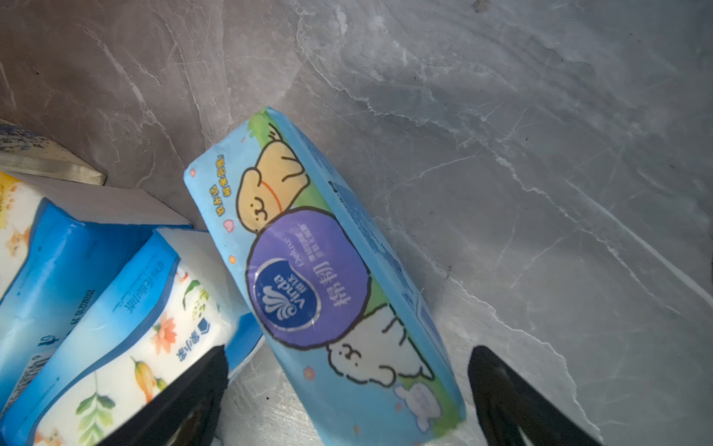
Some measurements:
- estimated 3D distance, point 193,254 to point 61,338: 104 millimetres
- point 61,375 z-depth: 123 millimetres
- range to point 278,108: 215 millimetres
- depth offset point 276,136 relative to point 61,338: -40 millimetres
